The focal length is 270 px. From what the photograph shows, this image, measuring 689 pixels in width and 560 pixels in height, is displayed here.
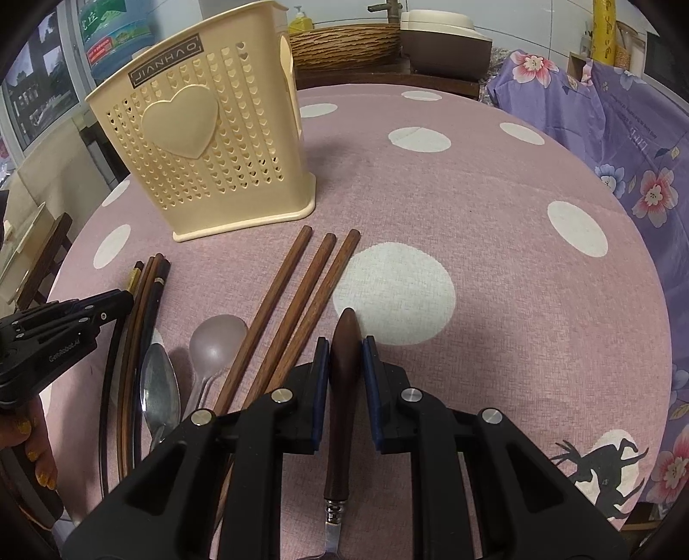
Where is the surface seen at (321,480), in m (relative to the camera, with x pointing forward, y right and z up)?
(0.094, -0.011, -0.091)

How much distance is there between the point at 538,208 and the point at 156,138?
0.297 m

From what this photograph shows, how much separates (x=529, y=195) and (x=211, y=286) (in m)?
0.273

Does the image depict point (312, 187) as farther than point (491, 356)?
Yes

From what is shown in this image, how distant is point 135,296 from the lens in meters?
0.167

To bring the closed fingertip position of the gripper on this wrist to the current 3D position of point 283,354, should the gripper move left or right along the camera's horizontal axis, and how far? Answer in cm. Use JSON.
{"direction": "left", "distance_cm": 3.3}

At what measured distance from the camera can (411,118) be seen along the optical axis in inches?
11.75

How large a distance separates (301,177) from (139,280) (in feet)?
0.532

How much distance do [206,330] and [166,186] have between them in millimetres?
114

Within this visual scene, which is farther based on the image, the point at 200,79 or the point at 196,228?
the point at 196,228

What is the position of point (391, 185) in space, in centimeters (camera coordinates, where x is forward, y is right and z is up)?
(20.8, 3.8, 7.6)

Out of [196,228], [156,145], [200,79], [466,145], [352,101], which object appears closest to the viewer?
[200,79]

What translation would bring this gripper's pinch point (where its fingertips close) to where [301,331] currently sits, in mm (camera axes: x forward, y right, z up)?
(8, -24, 8)

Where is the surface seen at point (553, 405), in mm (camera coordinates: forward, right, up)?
(95, 110, -67)

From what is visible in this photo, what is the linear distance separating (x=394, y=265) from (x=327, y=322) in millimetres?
53

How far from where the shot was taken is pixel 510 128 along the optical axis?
0.280 m

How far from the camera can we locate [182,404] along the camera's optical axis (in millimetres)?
118

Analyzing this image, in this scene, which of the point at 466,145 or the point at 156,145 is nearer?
the point at 156,145

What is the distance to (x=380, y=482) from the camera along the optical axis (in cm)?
9.1

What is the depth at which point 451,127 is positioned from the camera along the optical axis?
277 millimetres

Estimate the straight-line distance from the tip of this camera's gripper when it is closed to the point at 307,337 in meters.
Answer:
0.023

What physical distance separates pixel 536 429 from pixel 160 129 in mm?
273

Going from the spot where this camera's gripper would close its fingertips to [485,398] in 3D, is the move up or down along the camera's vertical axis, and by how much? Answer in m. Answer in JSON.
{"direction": "down", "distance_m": 0.022}

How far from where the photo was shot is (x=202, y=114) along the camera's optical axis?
0.384ft

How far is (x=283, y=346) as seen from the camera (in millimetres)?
134

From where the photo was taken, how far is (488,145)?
9.67 inches

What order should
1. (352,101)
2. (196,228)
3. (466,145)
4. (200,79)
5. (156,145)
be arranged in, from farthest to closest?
(352,101) > (466,145) > (196,228) > (156,145) > (200,79)
